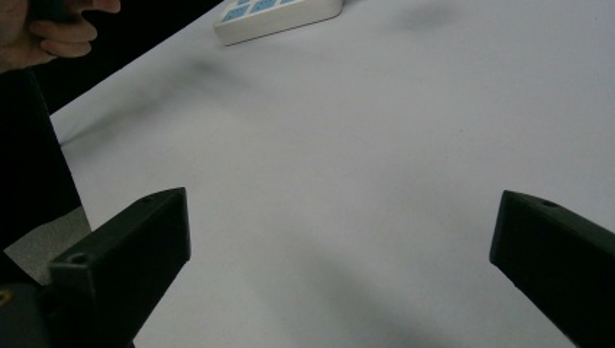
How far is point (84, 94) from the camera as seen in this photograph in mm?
506

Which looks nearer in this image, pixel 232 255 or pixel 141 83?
pixel 232 255

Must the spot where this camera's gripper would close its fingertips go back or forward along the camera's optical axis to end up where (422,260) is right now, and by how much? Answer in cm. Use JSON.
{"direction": "forward", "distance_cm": 4.0}

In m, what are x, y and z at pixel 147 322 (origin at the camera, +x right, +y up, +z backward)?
(-0.095, -0.089, -0.186)

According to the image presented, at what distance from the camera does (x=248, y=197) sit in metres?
0.222

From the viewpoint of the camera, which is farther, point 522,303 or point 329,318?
point 329,318

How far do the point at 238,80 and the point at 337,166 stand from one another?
187 mm

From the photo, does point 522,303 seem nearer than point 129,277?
No

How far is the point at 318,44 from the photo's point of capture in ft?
1.071

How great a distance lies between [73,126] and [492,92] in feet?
1.637

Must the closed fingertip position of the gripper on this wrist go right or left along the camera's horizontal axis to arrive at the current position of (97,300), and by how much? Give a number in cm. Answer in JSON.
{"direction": "left", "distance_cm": 4.8}

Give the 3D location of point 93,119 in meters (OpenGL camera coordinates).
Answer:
(-0.288, 0.073, -0.422)

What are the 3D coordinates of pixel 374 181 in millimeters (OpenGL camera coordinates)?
(41, -5, -191)

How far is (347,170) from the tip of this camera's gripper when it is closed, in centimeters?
9.4

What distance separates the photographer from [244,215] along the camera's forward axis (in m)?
0.213

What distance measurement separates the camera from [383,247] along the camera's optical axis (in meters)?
0.163

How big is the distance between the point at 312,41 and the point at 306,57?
0.097 feet

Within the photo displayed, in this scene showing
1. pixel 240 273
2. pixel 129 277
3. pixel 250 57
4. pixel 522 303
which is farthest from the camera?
pixel 250 57

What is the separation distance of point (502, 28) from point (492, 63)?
42 mm

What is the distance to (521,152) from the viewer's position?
0.168m

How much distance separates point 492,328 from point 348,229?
0.259 ft

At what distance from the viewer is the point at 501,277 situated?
0.442 feet

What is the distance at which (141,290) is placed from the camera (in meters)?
0.072

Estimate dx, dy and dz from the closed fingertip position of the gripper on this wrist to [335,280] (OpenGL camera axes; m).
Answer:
(0.006, -0.048, -0.049)

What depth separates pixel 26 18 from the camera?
29.2 centimetres

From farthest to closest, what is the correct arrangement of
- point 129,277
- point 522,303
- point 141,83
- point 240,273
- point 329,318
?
1. point 141,83
2. point 240,273
3. point 329,318
4. point 522,303
5. point 129,277

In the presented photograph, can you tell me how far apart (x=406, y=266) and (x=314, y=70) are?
0.679ft
